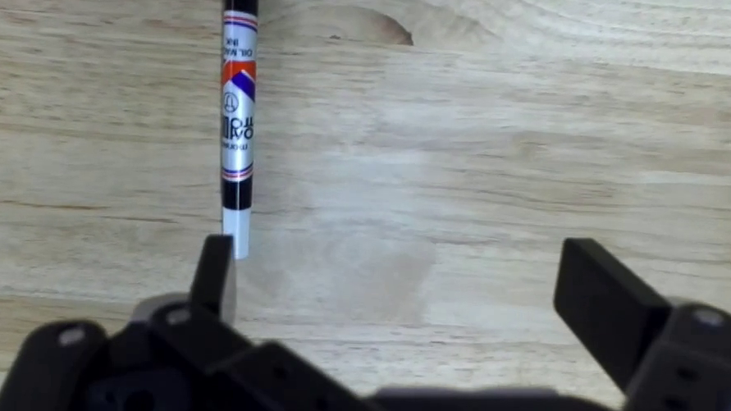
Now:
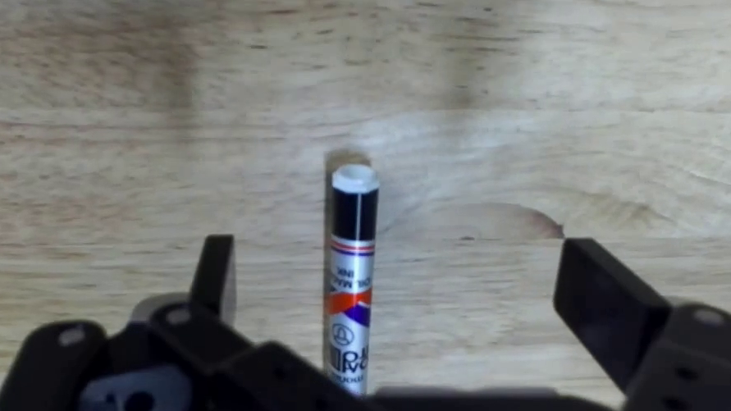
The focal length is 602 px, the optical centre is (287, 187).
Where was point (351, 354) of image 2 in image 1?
[237, 121]
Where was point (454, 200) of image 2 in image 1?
[324, 1]
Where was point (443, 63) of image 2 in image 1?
out of view
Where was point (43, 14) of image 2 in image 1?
out of view
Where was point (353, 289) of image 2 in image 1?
[237, 57]
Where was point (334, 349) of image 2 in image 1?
[225, 118]
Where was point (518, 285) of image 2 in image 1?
[377, 87]
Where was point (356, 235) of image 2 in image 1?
[241, 7]
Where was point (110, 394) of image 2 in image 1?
on the gripper
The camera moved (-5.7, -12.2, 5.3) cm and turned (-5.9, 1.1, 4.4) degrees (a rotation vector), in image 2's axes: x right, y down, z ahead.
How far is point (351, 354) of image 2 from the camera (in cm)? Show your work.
In image 1: (237, 121)
Lens distortion: small
Corrected for the turn = (237, 121) rotated by (5.9, -1.1, -4.4) degrees = (217, 62)
Shift in y = 62 - 354 = -292 px
Pixels from centre = 62 - 187 = -125 px
Depth = (focal length * move down - pixels from centre * move ahead) / shift = (602 * (-12.2) - (-125) * 5.3) / (-292) = (-7344.4 - (-662.5)) / (-292) = -6681.9 / (-292) = 22.9 cm
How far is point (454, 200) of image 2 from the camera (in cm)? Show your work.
In image 1: (324, 1)
Lens distortion: small
Corrected for the turn = (324, 1) rotated by (5.9, -1.1, -4.4) degrees = (296, -71)
Shift in y = -71 - 200 = -271 px
Pixels from centre = -71 - 187 = -258 px
Depth = (focal length * move down - pixels from centre * move ahead) / shift = (602 * (-12.2) - (-258) * 5.3) / (-271) = (-7344.4 - (-1367.4)) / (-271) = -5977 / (-271) = 22.1 cm
